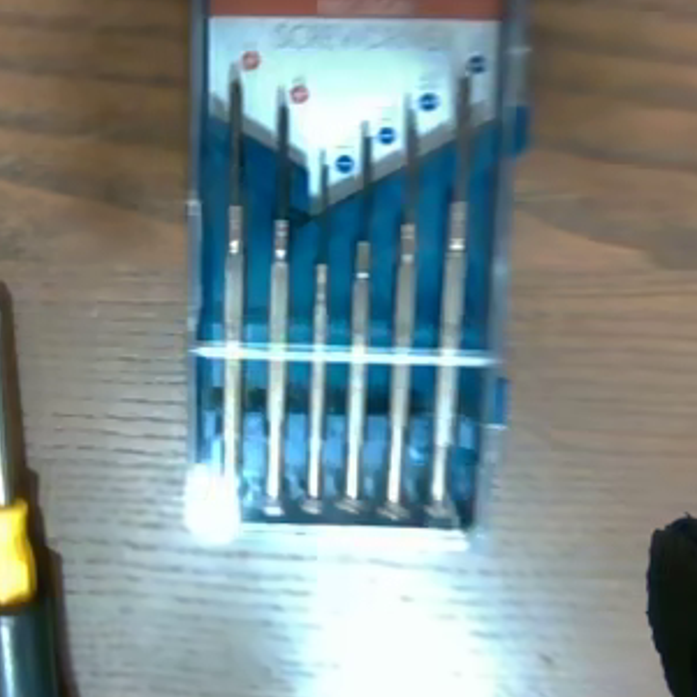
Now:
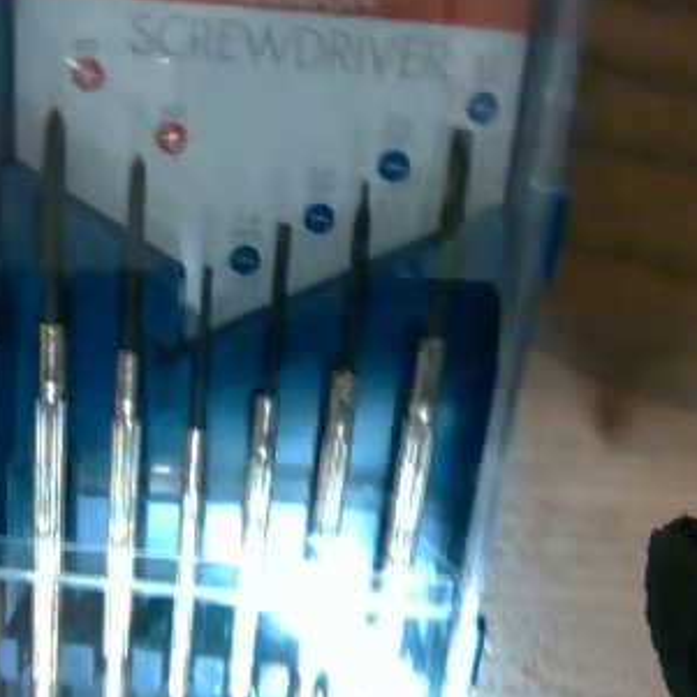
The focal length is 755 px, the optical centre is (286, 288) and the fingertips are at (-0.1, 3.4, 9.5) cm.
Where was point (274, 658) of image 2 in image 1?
[376, 414]
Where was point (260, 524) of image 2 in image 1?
[362, 323]
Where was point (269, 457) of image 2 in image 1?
[367, 279]
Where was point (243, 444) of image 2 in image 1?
[349, 274]
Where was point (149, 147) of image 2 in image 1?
[287, 100]
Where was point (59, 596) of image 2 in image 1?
[241, 376]
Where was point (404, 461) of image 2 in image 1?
[447, 280]
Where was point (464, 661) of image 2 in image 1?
[492, 406]
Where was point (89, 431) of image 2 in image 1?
[256, 270]
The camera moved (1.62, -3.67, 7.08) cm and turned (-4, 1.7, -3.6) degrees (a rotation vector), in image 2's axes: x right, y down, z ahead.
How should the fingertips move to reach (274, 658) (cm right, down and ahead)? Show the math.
In image 1: (376, 414)
Lens distortion: small
Corrected for the turn = (376, 414) rotated by (4, -1.7, 3.6) degrees = (346, 365)
Parallax in y = 365 - 658 = -293 px
Pixels from centre = 365 - 288 = 77 px
Depth = (focal length · move down - pixels from centre · move ahead) / parallax = (755 · (-3.67) - 77 · 7.08) / (-293) = (-2770.85 - 545.16) / (-293) = -3316.01 / (-293) = 11.3 cm
Right of the camera = (x - centre x) · depth / focal length = (274 - 286) · 11.3 / 755 = -0.2 cm
Down from the camera = (y - centre y) · depth / focal length = (658 - 288) · 11.3 / 755 = 5.5 cm
From the fingertips = (right, down, depth) - fingertips = (-0.2, 5.5, 11.3) - (-0.1, 3.4, 9.5) = (-0.1, 2.1, 1.8) cm
Between the fingers? no
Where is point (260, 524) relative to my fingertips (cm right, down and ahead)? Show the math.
In image 1: (362, 323)
Lens distortion: small
Corrected for the turn = (362, 323) rotated by (4, -1.7, 3.6) degrees = (339, 274)
Parallax in y = 274 - 524 = -250 px
Pixels from centre = 274 - 288 = -14 px
Depth = (focal length · move down - pixels from centre · move ahead) / parallax = (755 · (-3.67) - (-14) · 7.08) / (-250) = (-2770.85 - (-99.12)) / (-250) = -2671.73 / (-250) = 10.7 cm
Right of the camera = (x - centre x) · depth / focal length = (260 - 286) · 10.7 / 755 = -0.4 cm
Down from the camera = (y - centre y) · depth / focal length = (524 - 288) · 10.7 / 755 = 3.3 cm
From the fingertips = (right, down, depth) - fingertips = (-0.4, 3.3, 10.7) - (-0.1, 3.4, 9.5) = (-0.3, -0.1, 1.2) cm
Between the fingers? maybe
